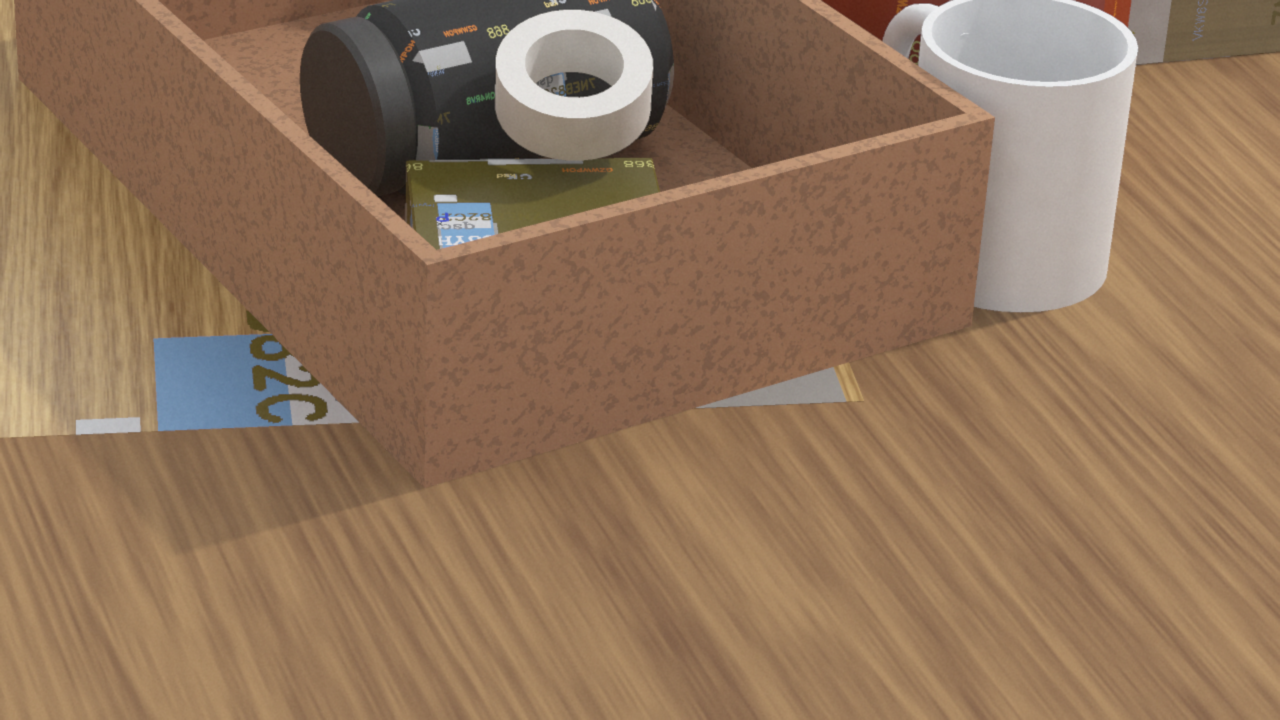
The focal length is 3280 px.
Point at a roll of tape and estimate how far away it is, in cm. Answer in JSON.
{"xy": [568, 116], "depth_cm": 103.9}
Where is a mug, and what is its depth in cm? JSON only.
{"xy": [1036, 135], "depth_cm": 103.0}
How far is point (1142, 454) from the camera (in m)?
0.99
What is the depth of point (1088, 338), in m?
1.05
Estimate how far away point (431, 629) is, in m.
0.90
